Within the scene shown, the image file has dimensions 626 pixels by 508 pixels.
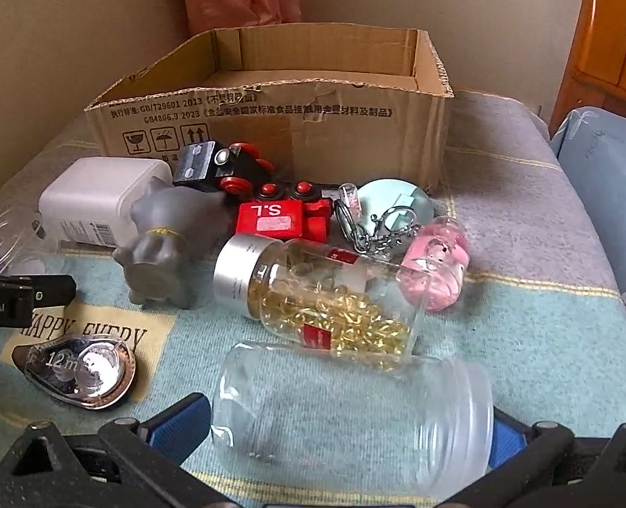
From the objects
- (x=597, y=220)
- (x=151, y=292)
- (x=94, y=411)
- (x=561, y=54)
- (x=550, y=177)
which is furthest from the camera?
(x=561, y=54)

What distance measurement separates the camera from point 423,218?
0.226 metres

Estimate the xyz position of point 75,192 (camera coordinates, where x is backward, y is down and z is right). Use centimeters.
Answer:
(-22.7, -4.6, -15.8)

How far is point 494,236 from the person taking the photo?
0.239m

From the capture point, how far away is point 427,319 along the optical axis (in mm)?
194

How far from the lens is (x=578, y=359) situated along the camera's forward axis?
0.558 feet

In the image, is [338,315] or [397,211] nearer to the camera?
[338,315]

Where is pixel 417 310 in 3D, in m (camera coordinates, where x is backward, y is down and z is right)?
(-0.184, 0.027, 0.050)

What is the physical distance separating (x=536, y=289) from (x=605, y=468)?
0.568 feet

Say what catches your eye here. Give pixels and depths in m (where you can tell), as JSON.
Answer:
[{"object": "jar", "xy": [353, 421]}, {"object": "box", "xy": [268, 100], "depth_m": 0.229}, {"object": "toys", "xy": [226, 205], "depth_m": 0.224}]

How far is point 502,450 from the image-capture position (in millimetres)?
91

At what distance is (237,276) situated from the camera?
0.170 meters

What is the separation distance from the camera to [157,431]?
9.0cm

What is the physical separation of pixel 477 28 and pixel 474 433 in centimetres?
110.6

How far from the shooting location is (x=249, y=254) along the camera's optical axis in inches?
6.80

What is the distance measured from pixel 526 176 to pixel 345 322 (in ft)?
0.760

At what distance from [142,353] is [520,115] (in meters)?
0.441
